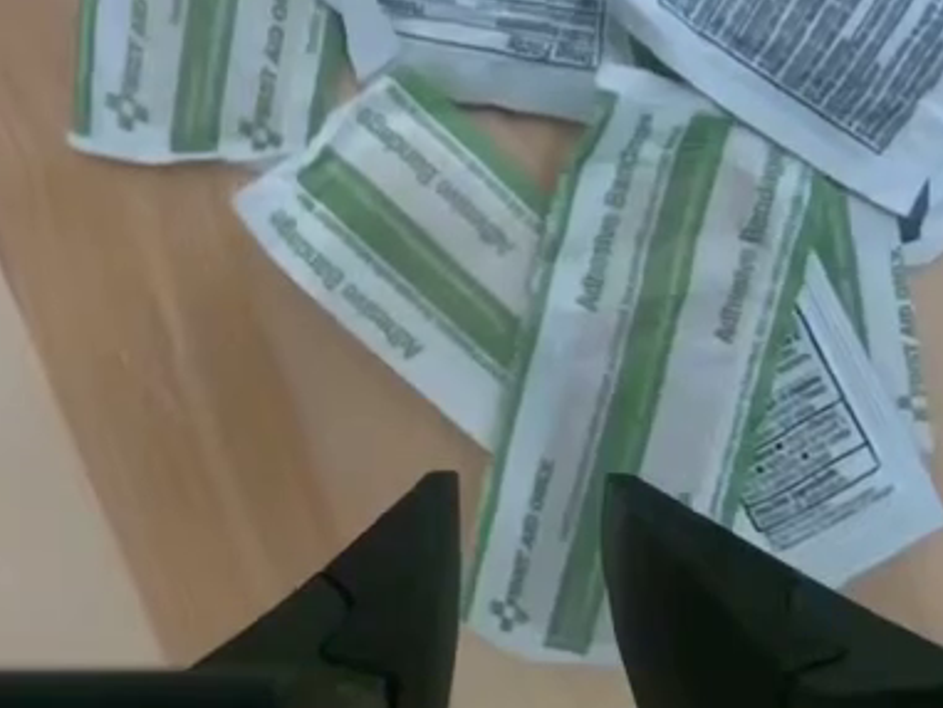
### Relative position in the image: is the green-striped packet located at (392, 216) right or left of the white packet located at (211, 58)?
right

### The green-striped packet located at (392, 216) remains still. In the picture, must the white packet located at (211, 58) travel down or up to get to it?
down

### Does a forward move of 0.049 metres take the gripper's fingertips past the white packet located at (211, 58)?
yes

